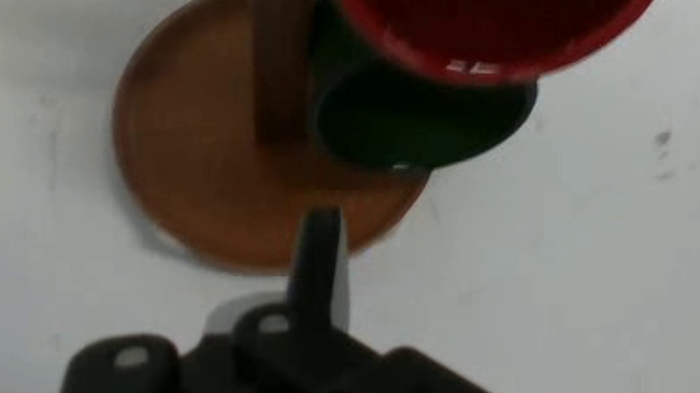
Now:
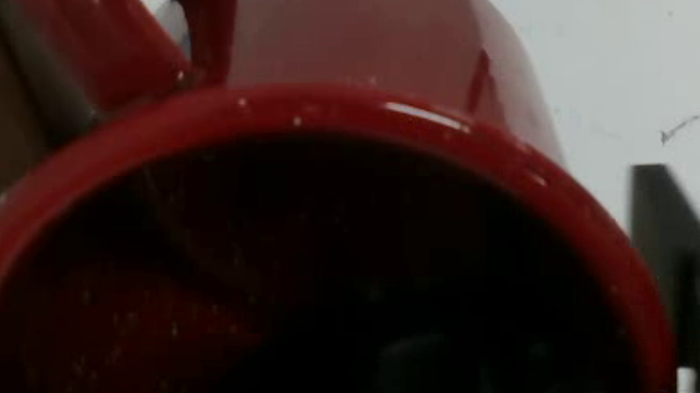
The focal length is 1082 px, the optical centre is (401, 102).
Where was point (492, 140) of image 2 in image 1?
out of view
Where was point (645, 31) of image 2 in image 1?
out of view
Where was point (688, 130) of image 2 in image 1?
out of view
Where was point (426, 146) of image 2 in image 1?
out of view
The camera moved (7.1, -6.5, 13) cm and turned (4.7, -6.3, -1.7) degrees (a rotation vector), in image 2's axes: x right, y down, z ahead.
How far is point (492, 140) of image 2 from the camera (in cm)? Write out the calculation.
In image 1: out of view, so can't triangulate
Estimated depth ≈ 12.8 cm
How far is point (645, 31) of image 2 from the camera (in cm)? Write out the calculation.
In image 1: out of view, so can't triangulate
Estimated depth ≈ 47.3 cm
